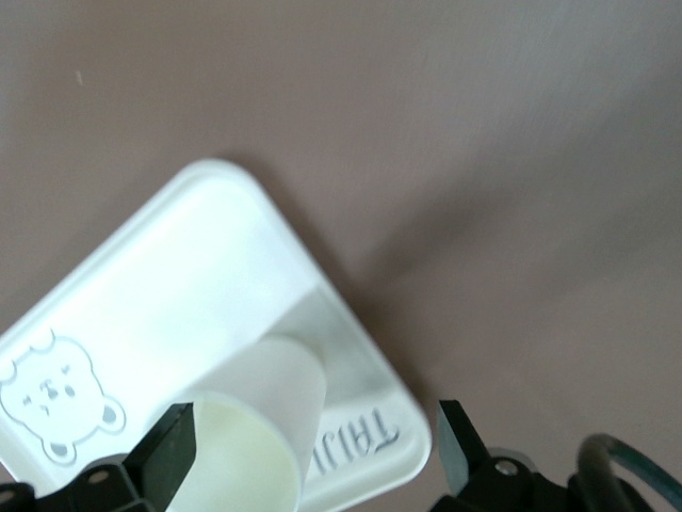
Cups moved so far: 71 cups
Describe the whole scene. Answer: A white tray with rounded corners, decorated with a bear drawing and some lettering, rests on a plain brownish surface. A pale cup is on the tray, between the two black jaws of a gripper. A dark cable shows in the lower right corner.
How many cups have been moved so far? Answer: 71 cups have been moved so far.
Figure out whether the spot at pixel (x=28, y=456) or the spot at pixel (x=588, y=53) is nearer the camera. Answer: The spot at pixel (x=588, y=53).
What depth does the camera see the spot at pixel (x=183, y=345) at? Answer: About 0.266m.
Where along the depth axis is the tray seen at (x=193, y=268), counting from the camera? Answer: About 0.250m.
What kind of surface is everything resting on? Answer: Everything is on a plain, smooth, brownish-grey surface.
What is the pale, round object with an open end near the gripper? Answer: It looks like a plain white cup lying on its side.
